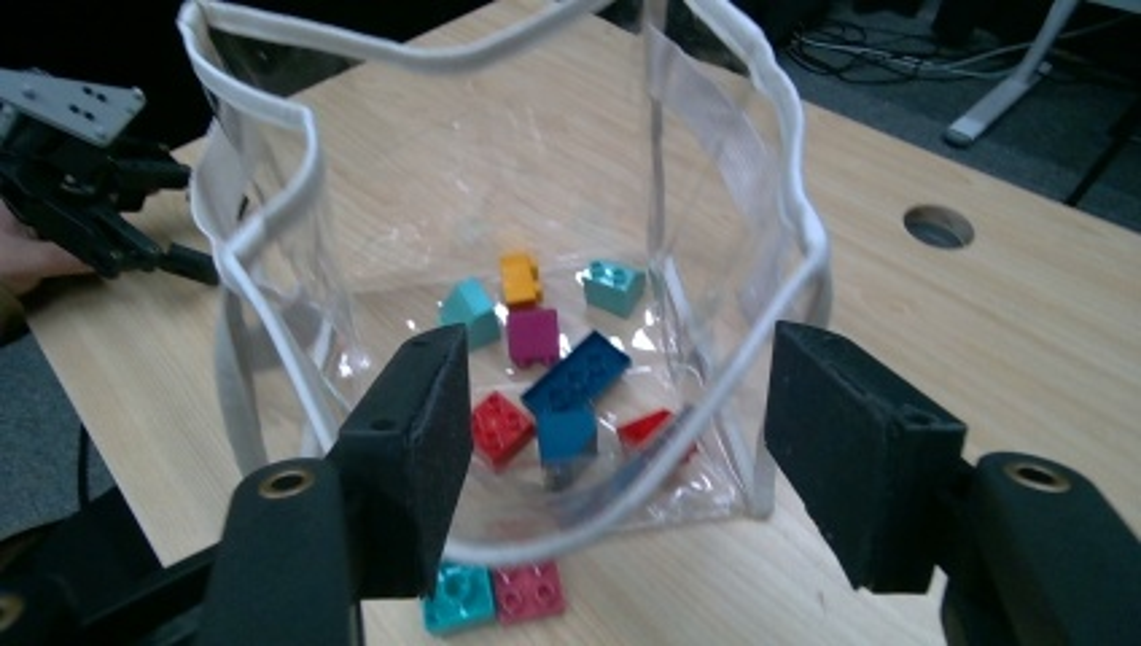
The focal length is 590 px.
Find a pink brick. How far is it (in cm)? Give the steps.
Location: (531, 590)
Edge pixels: (495, 599), (562, 587)
Span in the image = √((562 - 495)² + (599 - 587)²) = 68 px
Real span ≈ 3.2 cm
Depth = focal length · real span / span in the image = 590 · 3.2 / 68 = 27.8 cm
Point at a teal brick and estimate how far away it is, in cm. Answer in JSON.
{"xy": [461, 596], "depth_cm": 27.0}
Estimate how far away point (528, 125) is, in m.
0.535
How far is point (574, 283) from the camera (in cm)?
41.4
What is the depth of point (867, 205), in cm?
45.1
